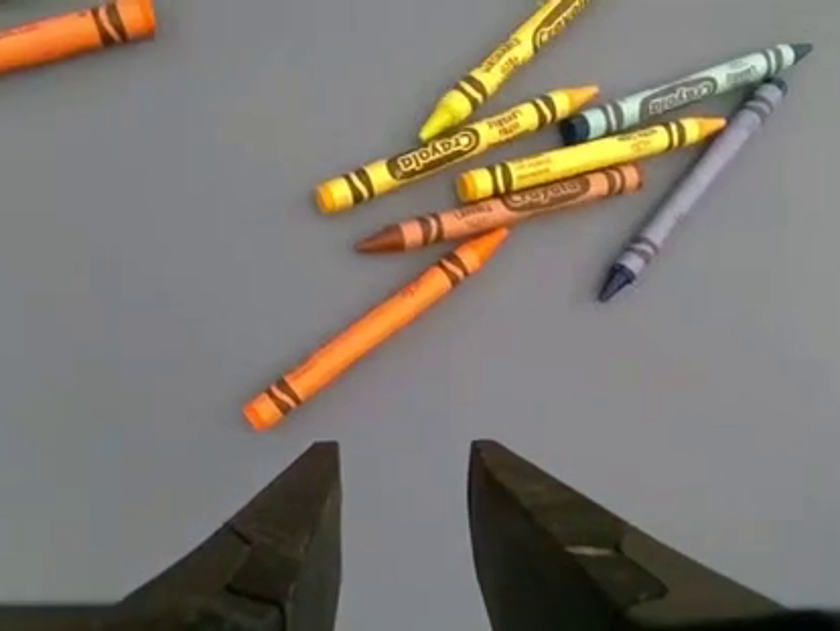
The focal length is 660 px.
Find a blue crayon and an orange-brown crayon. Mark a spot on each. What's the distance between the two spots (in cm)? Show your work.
Blue crayon: pixel (644, 246), depth ≈ 20.3 cm
Orange-brown crayon: pixel (459, 264), depth ≈ 18.9 cm
Gap across the image ≈ 6.0 cm
Depth gap = 20.3 - 18.9 = 1.4 cm
Straight-line distance = √(gap across the image² + depth gap²) = √(6.0² + 1.4²) = 6.2 cm
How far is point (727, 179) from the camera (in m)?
0.213
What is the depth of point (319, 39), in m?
0.180
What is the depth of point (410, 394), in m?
0.196
